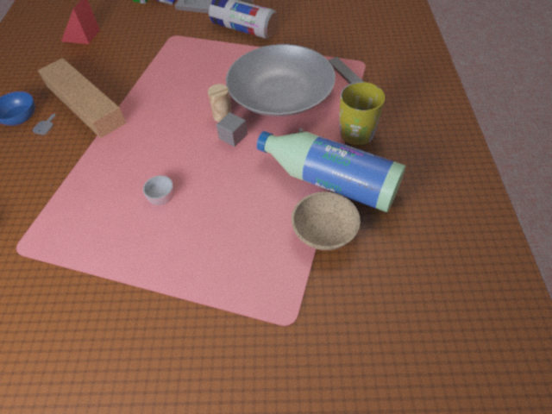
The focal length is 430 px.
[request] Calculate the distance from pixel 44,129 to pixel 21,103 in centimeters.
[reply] 8.9
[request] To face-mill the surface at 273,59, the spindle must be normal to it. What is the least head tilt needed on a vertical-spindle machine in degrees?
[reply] 40
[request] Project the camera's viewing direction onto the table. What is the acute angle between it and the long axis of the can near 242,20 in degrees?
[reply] 58
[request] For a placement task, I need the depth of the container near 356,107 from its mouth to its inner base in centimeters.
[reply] 6.9
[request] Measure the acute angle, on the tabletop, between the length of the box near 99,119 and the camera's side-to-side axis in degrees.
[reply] 46
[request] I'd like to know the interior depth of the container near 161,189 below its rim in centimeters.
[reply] 1.4
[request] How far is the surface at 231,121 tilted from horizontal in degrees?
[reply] 0
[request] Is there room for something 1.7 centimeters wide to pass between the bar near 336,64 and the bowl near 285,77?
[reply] yes
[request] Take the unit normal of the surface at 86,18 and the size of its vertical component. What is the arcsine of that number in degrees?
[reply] 0
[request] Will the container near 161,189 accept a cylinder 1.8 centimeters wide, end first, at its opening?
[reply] yes
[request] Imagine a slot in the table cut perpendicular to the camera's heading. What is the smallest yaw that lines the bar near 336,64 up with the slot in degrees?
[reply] 61
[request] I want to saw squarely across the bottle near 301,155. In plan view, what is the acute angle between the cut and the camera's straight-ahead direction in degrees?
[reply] 28
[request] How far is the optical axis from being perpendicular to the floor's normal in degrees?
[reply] 54
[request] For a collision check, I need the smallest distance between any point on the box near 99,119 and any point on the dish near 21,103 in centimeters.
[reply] 3.7
